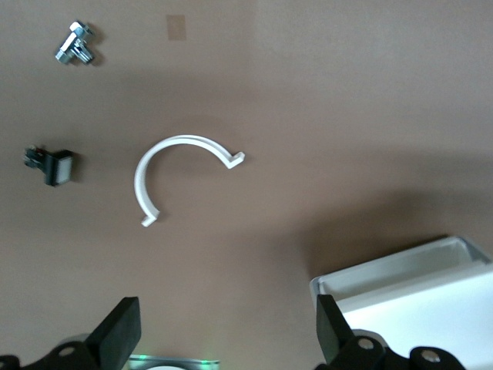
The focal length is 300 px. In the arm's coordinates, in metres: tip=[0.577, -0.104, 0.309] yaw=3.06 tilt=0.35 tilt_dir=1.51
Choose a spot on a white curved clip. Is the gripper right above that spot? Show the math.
White curved clip: at (229, 161)
Where the gripper would land: (239, 141)
Gap right in the picture ≈ -0.015 m
Gap up in the picture ≈ -0.025 m
Picture right, in the arm's axes = (cos(yaw), sin(yaw)) = (cos(3.06), sin(3.06)) = (-0.997, 0.082)
Picture up, in the arm's axes = (-sin(yaw), cos(yaw)) = (-0.082, -0.997)
Move = gap right × picture right + gap up × picture up = -0.015 × (-0.997, 0.082) + (-0.025) × (-0.082, -0.997) = (0.017, 0.024) m
New position = tip + move = (0.577, -0.104) + (0.017, 0.024) = (0.594, -0.080) m
Distance to move = √(0.017² + 0.024²) = 0.029 m
Lined up (within 0.02 m)? 0.029 ≥ 0.02, so no
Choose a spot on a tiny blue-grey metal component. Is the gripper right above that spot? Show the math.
Tiny blue-grey metal component: at (74, 46)
Where the gripper would land: (239, 141)
Gap right in the picture ≈ -0.207 m
Gap up in the picture ≈ 0.134 m
Picture right, in the arm's axes = (cos(yaw), sin(yaw)) = (cos(3.06), sin(3.06)) = (-0.997, 0.082)
Picture up, in the arm's axes = (-sin(yaw), cos(yaw)) = (-0.082, -0.997)
Move = gap right × picture right + gap up × picture up = -0.207 × (-0.997, 0.082) + 0.134 × (-0.082, -0.997) = (0.195, -0.151) m
New position = tip + move = (0.577, -0.104) + (0.195, -0.151) = (0.772, -0.255) m
Distance to move = √(0.195² + (-0.151)²) = 0.247 m
Lined up (within 0.02 m)? 0.247 ≥ 0.02, so no
